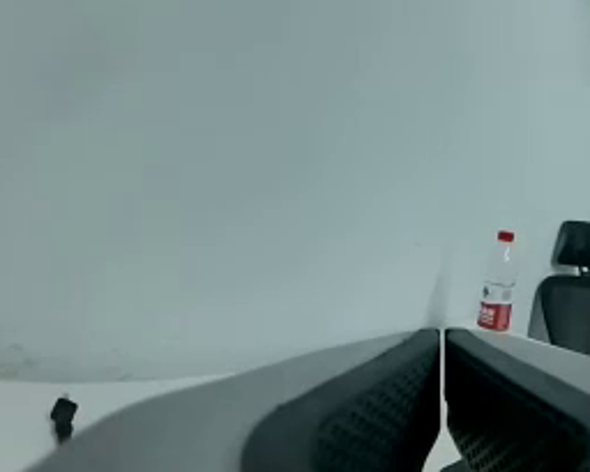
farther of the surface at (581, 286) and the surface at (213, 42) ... The surface at (581, 286).
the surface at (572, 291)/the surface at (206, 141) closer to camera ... The surface at (206, 141).
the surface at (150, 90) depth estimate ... 38.6 cm.
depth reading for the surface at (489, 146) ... 68.2 cm.
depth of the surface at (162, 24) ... 37.1 cm.
